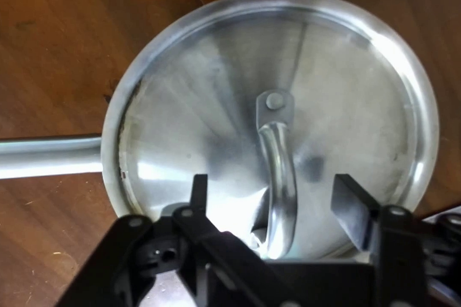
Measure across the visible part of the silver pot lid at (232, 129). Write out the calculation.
Real size ≈ 16.8 cm
Edges: (119, 129), (437, 129)
Size in the image = 437 - 119 = 318 px
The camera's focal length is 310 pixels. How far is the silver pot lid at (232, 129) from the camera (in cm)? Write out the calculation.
Depth = focal length × real size / size in the image = 310 × 16.8 / 318 = 16.4 cm
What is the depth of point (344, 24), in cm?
14.7
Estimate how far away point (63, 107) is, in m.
0.259
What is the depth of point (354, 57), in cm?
15.4
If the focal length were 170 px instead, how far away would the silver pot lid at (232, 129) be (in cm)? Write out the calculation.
Depth = focal length × real size / size in the image = 170 × 16.8 / 318 = 9.0 cm
